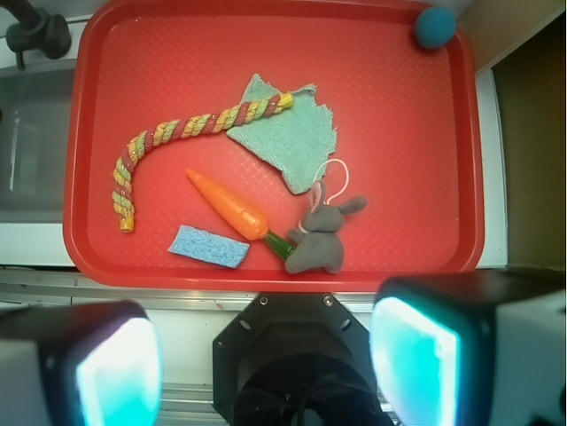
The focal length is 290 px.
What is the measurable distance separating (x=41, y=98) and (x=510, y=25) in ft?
1.523

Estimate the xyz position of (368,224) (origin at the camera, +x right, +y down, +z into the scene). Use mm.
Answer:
(99, 7, 288)

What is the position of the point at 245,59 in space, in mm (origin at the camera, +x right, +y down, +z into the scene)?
(-24, -163, 295)

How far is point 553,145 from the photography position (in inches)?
9.32

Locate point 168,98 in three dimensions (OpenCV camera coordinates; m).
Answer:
(-0.102, -0.120, 0.291)

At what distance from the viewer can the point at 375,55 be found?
0.298 m

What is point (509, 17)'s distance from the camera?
0.225m

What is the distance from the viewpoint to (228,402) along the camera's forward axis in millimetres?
256

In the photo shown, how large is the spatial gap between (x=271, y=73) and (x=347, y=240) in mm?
185

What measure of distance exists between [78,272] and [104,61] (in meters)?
0.218

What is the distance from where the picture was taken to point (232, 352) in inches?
10.27

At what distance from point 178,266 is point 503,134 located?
0.368m

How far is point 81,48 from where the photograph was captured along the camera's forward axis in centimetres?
27.9

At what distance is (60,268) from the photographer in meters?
0.281

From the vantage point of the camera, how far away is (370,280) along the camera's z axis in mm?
274

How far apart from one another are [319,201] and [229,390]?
0.612ft

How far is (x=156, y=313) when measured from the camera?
0.280m

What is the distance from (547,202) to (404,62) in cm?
19.6
